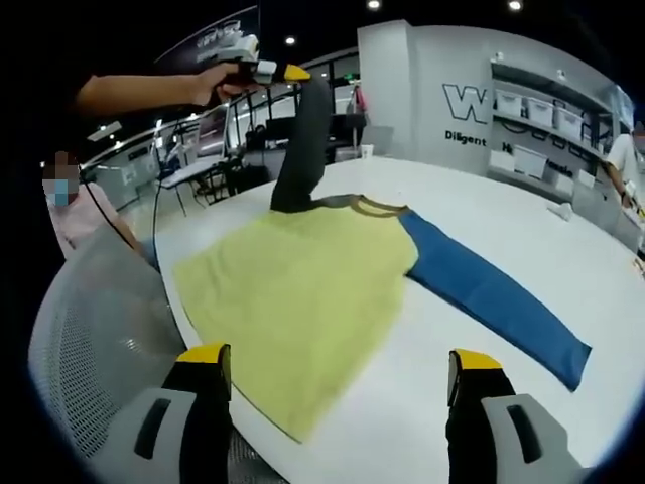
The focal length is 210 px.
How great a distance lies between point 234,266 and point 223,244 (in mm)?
94

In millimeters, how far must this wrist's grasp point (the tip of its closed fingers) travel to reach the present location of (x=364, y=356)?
71

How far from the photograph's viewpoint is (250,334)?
8.21 inches

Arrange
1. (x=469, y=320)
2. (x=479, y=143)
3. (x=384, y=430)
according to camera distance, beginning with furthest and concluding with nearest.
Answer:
(x=479, y=143) > (x=469, y=320) > (x=384, y=430)

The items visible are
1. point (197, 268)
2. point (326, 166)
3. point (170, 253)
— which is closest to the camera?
point (197, 268)

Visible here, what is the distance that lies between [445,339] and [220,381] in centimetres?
20.6

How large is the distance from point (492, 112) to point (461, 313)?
2.04 metres

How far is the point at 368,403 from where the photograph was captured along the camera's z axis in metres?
0.14

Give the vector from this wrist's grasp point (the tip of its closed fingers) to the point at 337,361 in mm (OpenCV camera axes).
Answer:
(-9, 45, 52)

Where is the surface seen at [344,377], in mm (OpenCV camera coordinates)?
(9, 110, 165)

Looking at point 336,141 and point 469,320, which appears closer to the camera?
point 469,320

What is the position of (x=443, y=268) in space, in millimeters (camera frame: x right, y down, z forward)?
(158, 24, 279)

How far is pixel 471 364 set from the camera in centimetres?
7.5

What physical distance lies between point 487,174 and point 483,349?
2061mm

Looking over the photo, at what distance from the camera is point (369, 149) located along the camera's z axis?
1050 millimetres

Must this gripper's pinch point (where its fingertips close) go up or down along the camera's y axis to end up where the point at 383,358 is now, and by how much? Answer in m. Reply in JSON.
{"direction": "down", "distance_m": 0.044}

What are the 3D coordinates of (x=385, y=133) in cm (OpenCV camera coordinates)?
(58.3, -135.2, 211.4)

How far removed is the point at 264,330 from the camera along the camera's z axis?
213 mm

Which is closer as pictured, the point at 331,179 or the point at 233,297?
the point at 233,297

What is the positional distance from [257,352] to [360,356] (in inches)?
4.02

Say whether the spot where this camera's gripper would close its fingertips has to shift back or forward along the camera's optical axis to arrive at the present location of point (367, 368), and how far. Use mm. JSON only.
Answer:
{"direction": "forward", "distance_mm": 45}

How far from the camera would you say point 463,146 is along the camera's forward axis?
1.99m

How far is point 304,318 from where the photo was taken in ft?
0.74

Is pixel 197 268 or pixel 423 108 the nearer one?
pixel 197 268

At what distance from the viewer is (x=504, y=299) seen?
0.698ft

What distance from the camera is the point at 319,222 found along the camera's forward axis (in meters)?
0.42

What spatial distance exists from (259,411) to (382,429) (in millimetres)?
103
